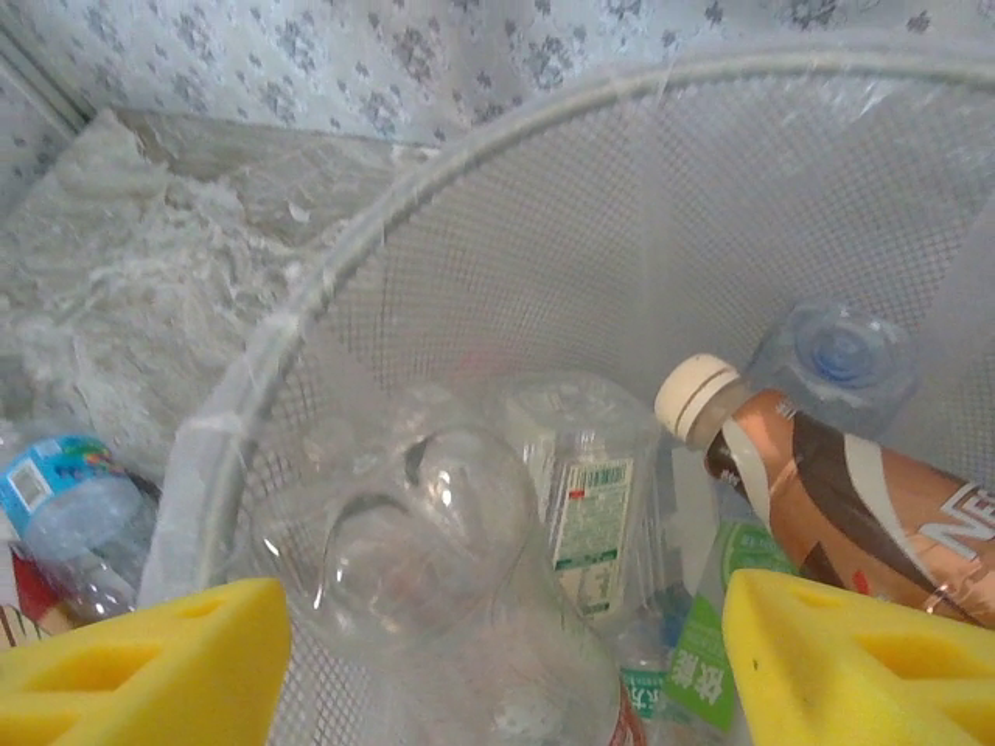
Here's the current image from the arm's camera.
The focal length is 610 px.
> Someone wants to drag the cream cap near (694, 395) to the blue-labelled bottle near (62, 498). Do they drag it right or left in the picture?
Options: right | left
left
> The green-labelled bottle near (594, 505) is the destination. Which way should the blue-labelled bottle near (62, 498) be pushed: left or right?
Options: left | right
right
> depth check: moving the blue-labelled bottle near (62, 498) to the green-labelled bottle near (594, 505), does it go closer to the camera or farther from it?
Options: closer | farther
closer
> To get the blue-labelled bottle near (62, 498) over to the cream cap near (694, 395), would it have to move closer to the camera or farther from the camera?
Options: farther | closer
closer
